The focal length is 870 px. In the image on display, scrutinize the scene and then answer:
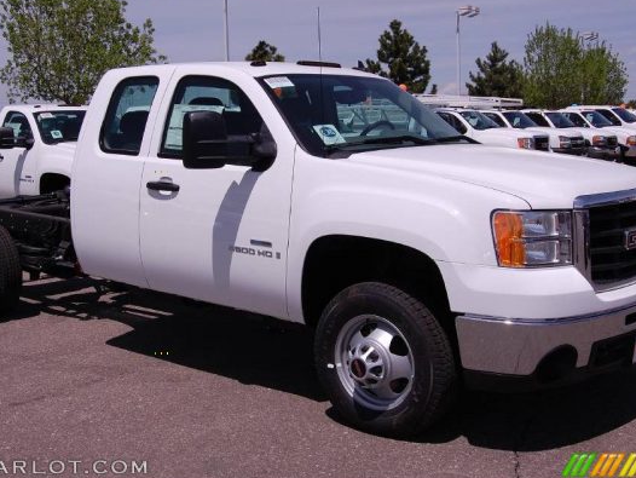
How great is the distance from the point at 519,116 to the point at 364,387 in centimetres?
2190

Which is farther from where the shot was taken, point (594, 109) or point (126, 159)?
point (594, 109)

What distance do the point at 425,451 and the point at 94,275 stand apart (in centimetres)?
284

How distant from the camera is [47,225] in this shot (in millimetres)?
7286

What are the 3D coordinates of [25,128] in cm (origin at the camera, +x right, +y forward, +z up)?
(-417, 1234, 157)

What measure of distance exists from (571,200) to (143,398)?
2.87 metres

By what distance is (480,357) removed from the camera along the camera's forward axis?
4321 mm

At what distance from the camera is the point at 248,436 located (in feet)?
15.8

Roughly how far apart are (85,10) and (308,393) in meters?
24.9

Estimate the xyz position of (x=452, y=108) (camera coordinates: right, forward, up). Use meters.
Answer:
(4.09, 26.46, 3.97)

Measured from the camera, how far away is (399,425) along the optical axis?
4.64 meters

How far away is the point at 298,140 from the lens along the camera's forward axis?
5049 millimetres

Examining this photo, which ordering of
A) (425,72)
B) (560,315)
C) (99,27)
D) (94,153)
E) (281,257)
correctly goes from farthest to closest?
(425,72) > (99,27) > (94,153) > (281,257) > (560,315)

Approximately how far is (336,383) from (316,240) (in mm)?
804

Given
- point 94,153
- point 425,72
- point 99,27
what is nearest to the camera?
point 94,153

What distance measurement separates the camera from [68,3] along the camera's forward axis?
27888 millimetres

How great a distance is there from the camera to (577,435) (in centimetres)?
480

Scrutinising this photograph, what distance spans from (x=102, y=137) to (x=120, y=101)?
292 millimetres

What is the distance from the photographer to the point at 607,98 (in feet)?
196

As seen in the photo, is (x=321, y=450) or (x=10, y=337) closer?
(x=321, y=450)

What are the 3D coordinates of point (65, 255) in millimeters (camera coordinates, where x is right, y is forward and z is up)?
(-2046, 7034, -138)

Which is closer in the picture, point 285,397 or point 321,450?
point 321,450

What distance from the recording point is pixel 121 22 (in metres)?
28.4
